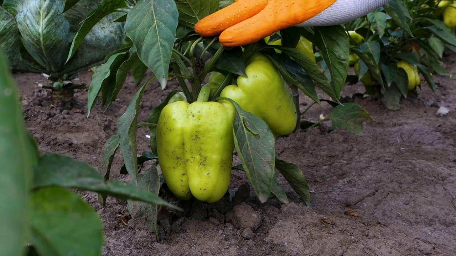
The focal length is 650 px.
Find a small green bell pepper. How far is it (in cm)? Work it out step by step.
Pixel: (264, 95)
Endpoints: (245, 68), (291, 131)
Apparent size = √((291 - 245)² + (131 - 68)²) = 78 px
Real size ≈ 8.8 cm
Distance from the camera = focal length × real size / apparent size = 650 × 8.8 / 78 = 73.3 cm
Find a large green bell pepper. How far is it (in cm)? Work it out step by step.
Pixel: (196, 147)
Endpoints: (198, 199), (203, 86)
Apparent size = √((203 - 198)² + (199 - 86)²) = 113 px
Real size ≈ 12.1 cm
Distance from the camera = focal length × real size / apparent size = 650 × 12.1 / 113 = 69.6 cm
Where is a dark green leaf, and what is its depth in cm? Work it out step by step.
Pixel: (86, 180)
Endpoints: (36, 166), (178, 208)
Apparent size = √((178 - 36)² + (208 - 166)²) = 148 px
Real size ≈ 10.1 cm
Distance from the camera = focal length × real size / apparent size = 650 × 10.1 / 148 = 44.4 cm
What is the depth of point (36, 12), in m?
0.981
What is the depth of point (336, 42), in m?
0.748
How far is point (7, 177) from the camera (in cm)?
38.5
